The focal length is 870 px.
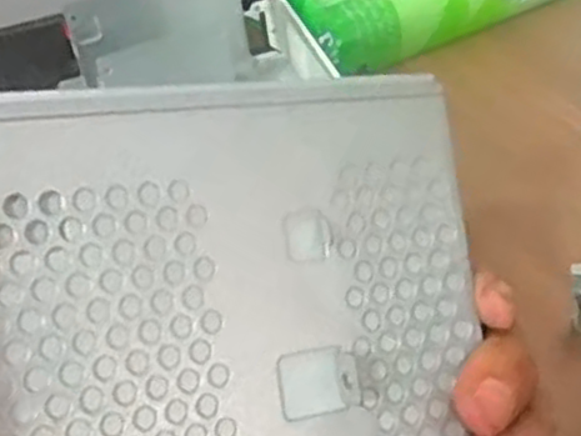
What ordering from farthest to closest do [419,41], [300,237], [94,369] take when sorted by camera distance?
[419,41], [300,237], [94,369]

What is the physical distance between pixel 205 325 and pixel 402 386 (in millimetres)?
52

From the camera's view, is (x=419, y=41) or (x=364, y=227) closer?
(x=364, y=227)

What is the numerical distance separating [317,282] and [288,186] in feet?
0.077

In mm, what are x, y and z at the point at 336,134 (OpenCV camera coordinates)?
(11, -20, 208)

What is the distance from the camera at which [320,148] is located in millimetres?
206

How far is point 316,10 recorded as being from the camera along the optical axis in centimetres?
70.8

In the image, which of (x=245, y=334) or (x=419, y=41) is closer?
(x=245, y=334)

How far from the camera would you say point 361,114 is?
0.211 meters

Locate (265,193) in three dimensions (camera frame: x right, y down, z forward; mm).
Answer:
(-6, -6, 200)

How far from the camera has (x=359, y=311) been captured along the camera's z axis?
8.13 inches

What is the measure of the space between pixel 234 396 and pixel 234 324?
0.052 feet

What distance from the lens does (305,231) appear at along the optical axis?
0.666 feet

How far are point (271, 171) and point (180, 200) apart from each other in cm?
2.3

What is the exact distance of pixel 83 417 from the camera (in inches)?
7.06

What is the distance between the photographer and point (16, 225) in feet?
0.582

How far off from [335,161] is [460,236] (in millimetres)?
38

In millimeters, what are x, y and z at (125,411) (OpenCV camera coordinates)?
(-34, 40, 183)

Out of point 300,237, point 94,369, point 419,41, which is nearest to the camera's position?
point 94,369

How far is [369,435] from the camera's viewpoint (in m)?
0.203

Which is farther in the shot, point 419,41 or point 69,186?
point 419,41

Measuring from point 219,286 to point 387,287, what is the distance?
43 mm

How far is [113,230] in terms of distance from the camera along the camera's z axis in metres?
0.185
